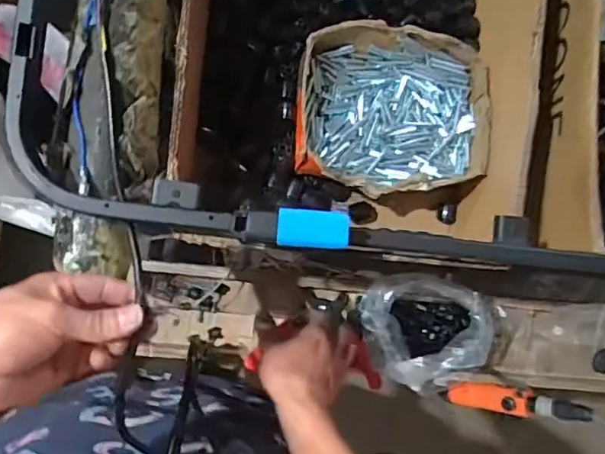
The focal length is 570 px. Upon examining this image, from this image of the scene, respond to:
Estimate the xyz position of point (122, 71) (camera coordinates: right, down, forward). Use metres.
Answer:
(-0.149, -0.129, 0.471)

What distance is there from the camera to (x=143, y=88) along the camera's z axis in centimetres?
48.1

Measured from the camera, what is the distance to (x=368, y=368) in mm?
754

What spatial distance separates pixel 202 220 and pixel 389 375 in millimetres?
414

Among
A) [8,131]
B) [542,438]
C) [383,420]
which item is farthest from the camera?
[542,438]

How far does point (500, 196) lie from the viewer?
0.572 m

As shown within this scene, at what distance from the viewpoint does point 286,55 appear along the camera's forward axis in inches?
24.05

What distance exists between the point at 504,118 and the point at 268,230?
11.43 inches

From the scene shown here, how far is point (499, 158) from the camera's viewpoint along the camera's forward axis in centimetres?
57.2

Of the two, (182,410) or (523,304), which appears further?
(523,304)

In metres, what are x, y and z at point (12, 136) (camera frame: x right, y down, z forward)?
(-0.221, -0.069, 0.432)

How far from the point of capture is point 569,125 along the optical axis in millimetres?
553

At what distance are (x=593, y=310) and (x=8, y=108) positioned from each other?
2.593ft

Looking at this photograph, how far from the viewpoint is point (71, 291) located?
1.368 ft

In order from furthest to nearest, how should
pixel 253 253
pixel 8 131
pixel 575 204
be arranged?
pixel 253 253
pixel 575 204
pixel 8 131

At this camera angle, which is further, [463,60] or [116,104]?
[463,60]

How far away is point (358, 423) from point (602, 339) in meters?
0.823

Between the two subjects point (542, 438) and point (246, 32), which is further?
point (542, 438)

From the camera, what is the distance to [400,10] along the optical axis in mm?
667

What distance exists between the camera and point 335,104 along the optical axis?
61.2 cm

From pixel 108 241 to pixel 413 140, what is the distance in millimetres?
331

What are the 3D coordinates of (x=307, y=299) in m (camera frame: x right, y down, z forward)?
(0.007, 0.103, 0.807)

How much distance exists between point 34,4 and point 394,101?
1.169 feet
